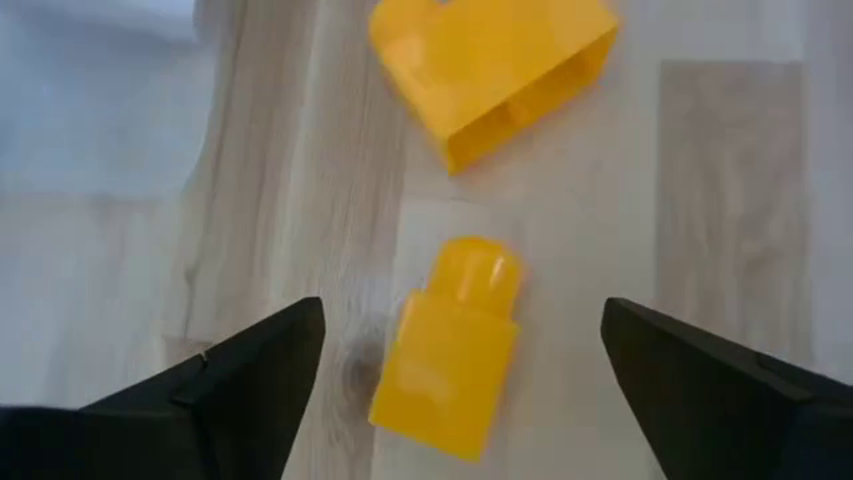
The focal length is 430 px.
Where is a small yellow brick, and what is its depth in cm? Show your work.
Location: (448, 354)
Endpoints: (424, 441), (487, 240)
Size in pixels = sqrt((487 - 424)**2 + (441 - 240)**2) = 211 px
Actual size ~ 6.3 cm
Distance from the camera = focal length * actual size / size in pixels = 430 * 6.3 / 211 = 12.8 cm
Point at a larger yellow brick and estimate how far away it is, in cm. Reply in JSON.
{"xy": [493, 67], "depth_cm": 12.6}
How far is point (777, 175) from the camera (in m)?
0.14
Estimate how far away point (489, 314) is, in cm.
13.2
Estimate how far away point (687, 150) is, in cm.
14.3
